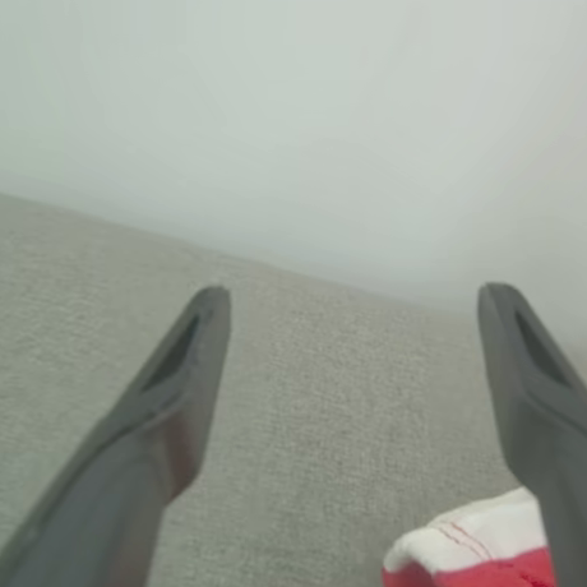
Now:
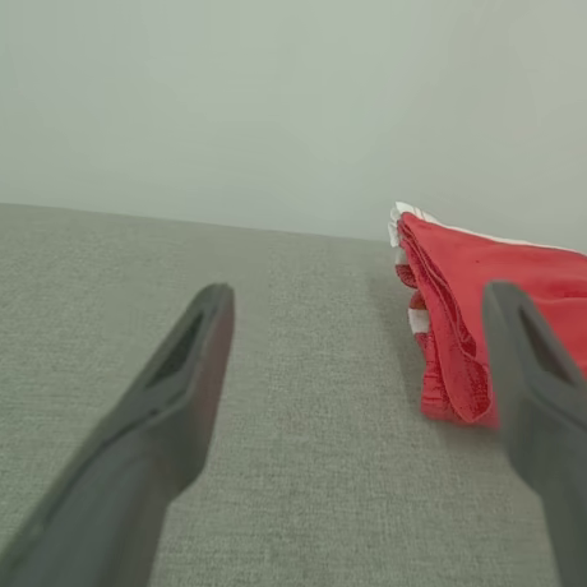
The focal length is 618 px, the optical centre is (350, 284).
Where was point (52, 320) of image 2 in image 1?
[3, 459]
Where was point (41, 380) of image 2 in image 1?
out of view
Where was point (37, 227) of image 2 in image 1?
[43, 245]
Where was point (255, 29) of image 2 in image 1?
[396, 5]
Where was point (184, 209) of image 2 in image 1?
[254, 216]
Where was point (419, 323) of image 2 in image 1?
out of view
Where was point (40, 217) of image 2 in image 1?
[53, 226]
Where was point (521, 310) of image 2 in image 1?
on the gripper
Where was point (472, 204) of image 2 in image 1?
out of view
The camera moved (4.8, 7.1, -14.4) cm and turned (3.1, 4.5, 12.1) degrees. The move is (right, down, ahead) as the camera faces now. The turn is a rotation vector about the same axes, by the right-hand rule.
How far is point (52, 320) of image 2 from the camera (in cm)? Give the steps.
In image 1: (3, 459)
Lens distortion: small
Without the rotation = (3, 459) rotated by (-3.1, -4.5, -12.1) degrees = (-20, 584)
Parallax in y = 584 - 320 = 264 px
Pixels from centre = 584 - 284 = 300 px
Depth = (focal length * move down - pixels from centre * move ahead) / parallax = (618 * 7.1 - 300 * (-14.4)) / 264 = (4387.8 - (-4320)) / 264 = 8707.8 / 264 = 33.0 cm
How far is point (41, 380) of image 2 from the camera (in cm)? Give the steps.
In image 1: out of view, so can't triangulate
Depth ~ 28.4 cm
